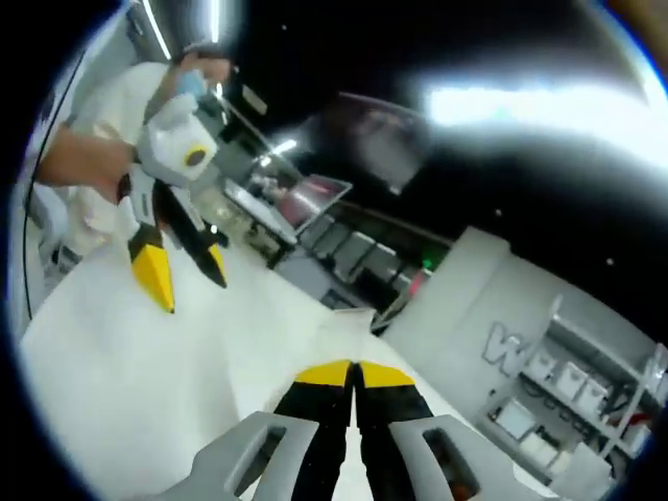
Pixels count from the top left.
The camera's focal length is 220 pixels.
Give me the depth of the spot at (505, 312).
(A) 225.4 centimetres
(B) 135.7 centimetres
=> A
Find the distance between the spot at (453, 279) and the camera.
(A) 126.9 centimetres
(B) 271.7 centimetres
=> B
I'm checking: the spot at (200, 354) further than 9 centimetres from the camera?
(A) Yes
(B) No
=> A
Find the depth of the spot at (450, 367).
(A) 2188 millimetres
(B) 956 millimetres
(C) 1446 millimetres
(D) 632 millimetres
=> A
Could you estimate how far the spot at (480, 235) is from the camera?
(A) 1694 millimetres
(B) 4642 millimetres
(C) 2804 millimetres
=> C
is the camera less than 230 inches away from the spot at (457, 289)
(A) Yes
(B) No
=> A
